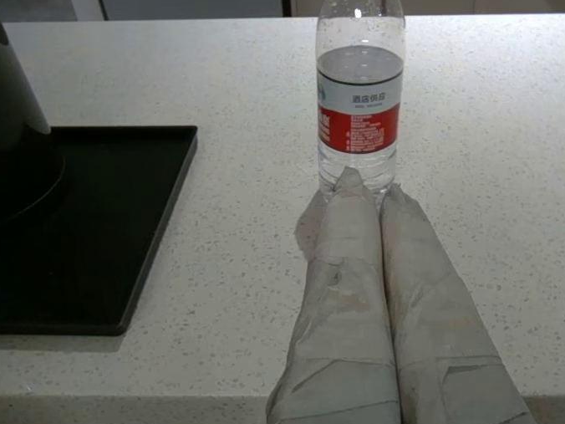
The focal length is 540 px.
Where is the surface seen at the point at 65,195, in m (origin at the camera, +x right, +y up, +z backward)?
(-0.183, 0.013, -0.478)

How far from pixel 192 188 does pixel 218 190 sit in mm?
23

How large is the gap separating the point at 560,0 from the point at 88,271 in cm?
126.9

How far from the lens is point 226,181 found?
482mm

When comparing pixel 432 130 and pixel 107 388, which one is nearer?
pixel 107 388

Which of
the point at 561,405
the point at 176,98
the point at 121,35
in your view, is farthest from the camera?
the point at 121,35

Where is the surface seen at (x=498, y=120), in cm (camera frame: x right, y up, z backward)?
(21.7, 9.2, -52.4)

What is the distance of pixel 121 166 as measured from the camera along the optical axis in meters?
0.506

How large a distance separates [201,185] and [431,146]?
0.214m

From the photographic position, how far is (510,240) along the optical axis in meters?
0.395

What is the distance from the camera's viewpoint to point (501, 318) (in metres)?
0.343

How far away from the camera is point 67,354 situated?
1.169ft

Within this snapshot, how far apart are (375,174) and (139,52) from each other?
0.419m

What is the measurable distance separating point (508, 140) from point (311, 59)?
0.267 meters

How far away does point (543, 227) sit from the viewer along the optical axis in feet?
1.323

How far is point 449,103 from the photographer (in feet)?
1.817

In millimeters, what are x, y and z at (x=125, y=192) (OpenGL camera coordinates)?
(-131, 15, -474)

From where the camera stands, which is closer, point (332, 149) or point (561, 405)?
point (561, 405)

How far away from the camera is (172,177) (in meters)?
0.487

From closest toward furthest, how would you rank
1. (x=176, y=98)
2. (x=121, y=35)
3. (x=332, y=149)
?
(x=332, y=149) < (x=176, y=98) < (x=121, y=35)

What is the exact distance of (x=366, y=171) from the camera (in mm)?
408

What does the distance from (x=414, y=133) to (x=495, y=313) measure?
22.2 centimetres

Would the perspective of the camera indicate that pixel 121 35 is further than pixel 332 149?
Yes
